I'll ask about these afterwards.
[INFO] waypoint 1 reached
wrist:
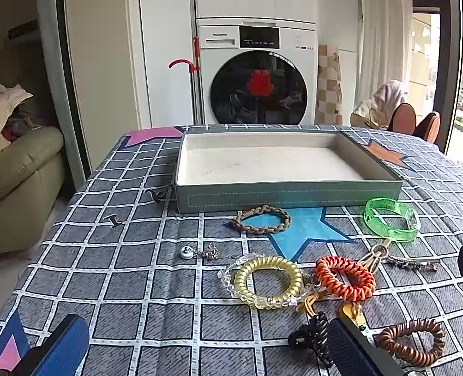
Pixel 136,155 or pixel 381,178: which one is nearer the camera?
pixel 381,178
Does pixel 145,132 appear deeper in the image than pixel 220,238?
yep
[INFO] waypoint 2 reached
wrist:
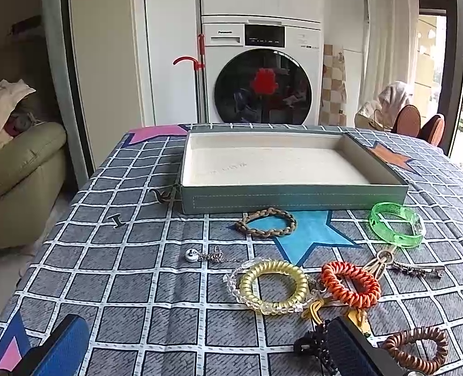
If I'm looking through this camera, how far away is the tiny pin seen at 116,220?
312 mm
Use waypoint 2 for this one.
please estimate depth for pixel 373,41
1166 mm
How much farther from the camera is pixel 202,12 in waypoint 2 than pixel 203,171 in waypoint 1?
753 mm
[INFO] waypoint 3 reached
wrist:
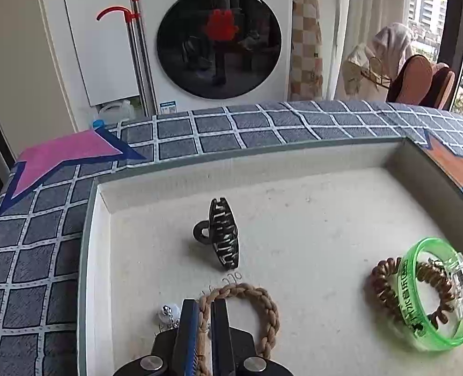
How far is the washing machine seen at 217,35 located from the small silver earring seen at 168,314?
1077 mm
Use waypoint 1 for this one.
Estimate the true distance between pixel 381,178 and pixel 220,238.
253 mm
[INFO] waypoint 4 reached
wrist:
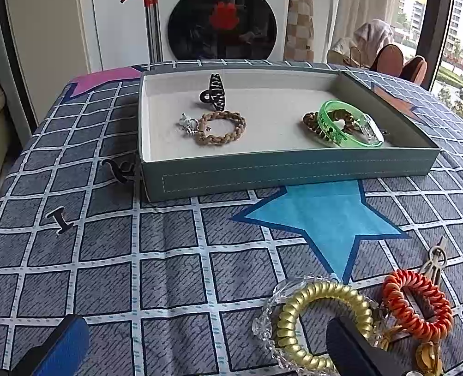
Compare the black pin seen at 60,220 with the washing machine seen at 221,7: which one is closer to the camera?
the black pin
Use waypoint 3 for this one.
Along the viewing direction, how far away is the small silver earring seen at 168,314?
143 mm
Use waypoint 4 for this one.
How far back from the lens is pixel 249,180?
209 mm
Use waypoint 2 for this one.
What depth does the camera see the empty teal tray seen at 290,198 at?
314 mm
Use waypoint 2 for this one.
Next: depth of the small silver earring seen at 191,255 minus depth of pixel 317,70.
-1092 mm
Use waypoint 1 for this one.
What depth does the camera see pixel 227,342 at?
175 mm
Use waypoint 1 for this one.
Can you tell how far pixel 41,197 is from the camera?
889 mm
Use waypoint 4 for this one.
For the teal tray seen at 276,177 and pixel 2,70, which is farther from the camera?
pixel 2,70
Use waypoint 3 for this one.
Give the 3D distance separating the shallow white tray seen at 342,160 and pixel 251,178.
87 mm
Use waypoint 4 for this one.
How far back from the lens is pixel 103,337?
124 mm
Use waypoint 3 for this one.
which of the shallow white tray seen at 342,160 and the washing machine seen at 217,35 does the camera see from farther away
the washing machine
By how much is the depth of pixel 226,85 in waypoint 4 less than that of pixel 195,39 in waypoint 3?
617 mm
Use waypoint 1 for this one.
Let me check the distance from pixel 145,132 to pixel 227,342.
530 mm
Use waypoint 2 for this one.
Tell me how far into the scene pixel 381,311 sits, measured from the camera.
195 mm
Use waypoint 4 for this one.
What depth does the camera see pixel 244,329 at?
133 mm
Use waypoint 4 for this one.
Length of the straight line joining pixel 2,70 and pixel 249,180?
1090 mm
